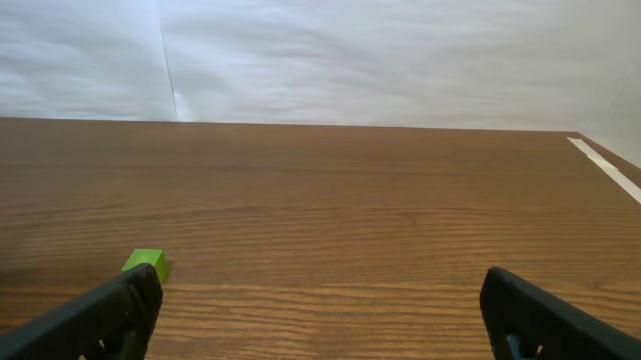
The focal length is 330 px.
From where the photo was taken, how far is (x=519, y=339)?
0.083 metres

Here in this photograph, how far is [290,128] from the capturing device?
2.047 ft

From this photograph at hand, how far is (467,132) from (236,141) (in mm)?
444

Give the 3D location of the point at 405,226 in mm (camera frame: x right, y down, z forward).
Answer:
(104, 52, 394)

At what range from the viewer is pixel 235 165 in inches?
19.68

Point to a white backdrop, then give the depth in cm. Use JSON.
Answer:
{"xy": [402, 60], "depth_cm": 58.3}

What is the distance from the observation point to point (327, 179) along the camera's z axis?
478mm

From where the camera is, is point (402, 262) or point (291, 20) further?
point (291, 20)

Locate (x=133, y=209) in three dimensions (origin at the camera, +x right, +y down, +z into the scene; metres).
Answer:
(-0.227, 0.032, 0.401)

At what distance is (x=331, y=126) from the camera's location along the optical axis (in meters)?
0.642

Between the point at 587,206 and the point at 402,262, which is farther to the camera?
the point at 587,206

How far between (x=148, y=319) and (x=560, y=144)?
29.16 inches

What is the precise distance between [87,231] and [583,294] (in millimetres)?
521

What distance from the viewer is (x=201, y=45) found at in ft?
1.827

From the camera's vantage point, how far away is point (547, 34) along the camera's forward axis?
1.856 ft

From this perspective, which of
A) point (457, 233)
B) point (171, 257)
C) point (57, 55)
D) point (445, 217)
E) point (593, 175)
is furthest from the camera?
point (57, 55)

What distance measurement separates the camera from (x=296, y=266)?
334mm

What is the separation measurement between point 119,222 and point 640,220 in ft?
2.133
